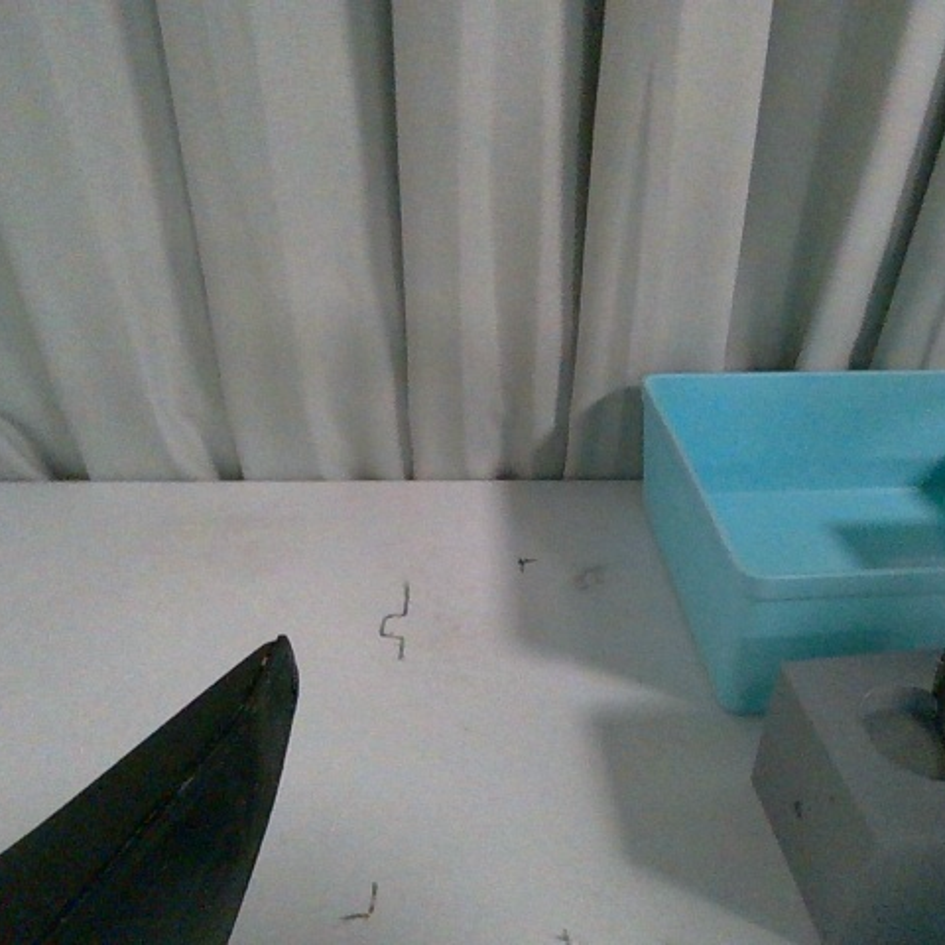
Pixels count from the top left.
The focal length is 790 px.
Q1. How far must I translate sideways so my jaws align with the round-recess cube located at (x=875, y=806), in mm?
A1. Roughly 117 mm right for the round-recess cube located at (x=875, y=806).

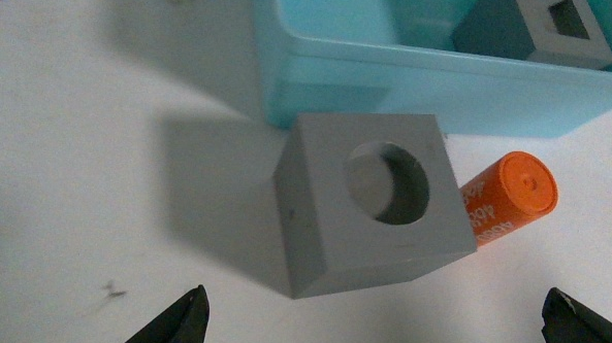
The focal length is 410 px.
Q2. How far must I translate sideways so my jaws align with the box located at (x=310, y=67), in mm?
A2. Roughly 20 mm left for the box located at (x=310, y=67).

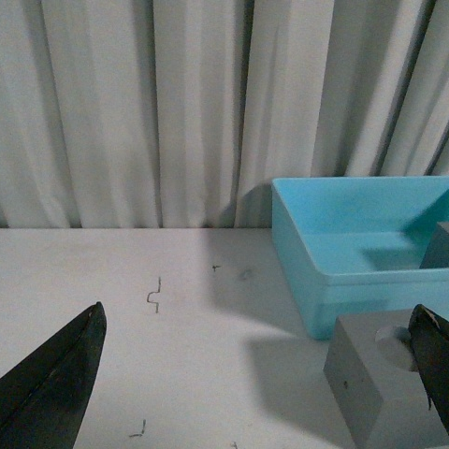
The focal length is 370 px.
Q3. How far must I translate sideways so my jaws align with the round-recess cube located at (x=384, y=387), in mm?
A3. Roughly 118 mm right for the round-recess cube located at (x=384, y=387).

